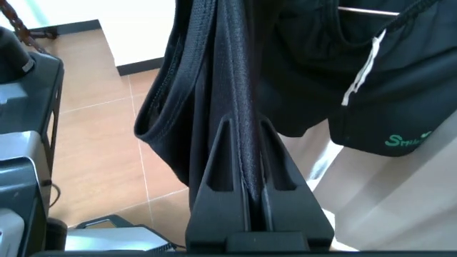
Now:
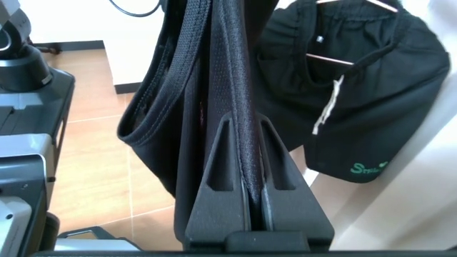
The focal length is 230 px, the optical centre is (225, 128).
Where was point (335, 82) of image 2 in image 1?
[375, 39]
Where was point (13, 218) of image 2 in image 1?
[3, 235]
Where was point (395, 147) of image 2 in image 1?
[444, 113]
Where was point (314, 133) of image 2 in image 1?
[343, 104]
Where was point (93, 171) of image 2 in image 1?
[104, 158]
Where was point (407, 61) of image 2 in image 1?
out of view
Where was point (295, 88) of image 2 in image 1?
[323, 52]
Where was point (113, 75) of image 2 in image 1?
[113, 55]
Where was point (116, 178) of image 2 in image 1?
[128, 163]
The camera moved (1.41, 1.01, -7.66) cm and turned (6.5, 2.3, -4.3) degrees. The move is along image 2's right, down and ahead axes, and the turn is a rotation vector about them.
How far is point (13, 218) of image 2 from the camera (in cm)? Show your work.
Same point in image 1: (3, 235)
Lens distortion: small
Corrected for the turn = (3, 235) rotated by (-6.5, -2.3, 4.3) degrees = (-39, 255)
Disparity in x = -39 - 13 = -52 px
Pixels from centre = -39 - 225 = -264 px
Depth = (focal length * move right - pixels from centre * move ahead) / disparity = (230 * 1.41 - (-264) * (-7.66)) / (-52) = (324.3 - 2022.24) / (-52) = -1697.94 / (-52) = 32.7 cm
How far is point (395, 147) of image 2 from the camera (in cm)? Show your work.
Same point in image 1: (444, 113)
Lens distortion: too large to triangulate
Depth by eye ~ 57.1 cm
